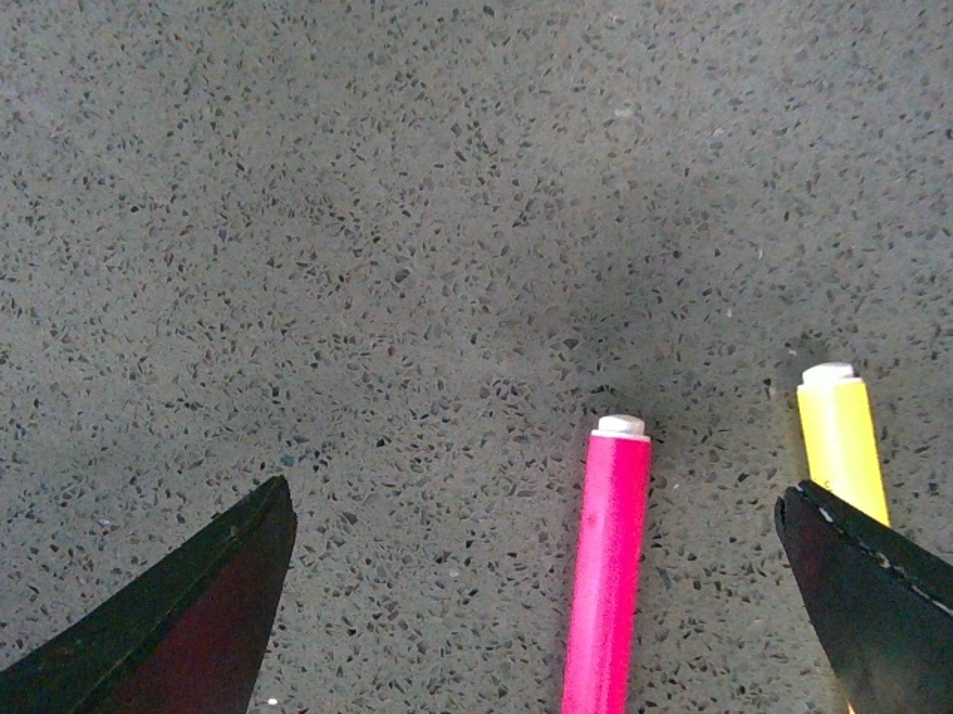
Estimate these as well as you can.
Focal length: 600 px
the pink pen L-R distance from jaws:
1 in to the right
the pink pen depth along approach from the gripper tips:
1 in
